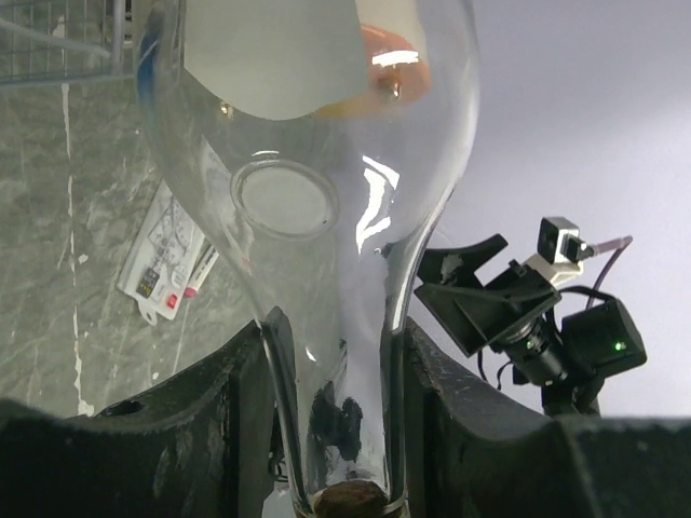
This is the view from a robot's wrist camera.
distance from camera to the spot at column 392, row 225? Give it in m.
0.112m
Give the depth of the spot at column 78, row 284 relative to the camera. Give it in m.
0.366m
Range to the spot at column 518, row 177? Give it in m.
0.860m
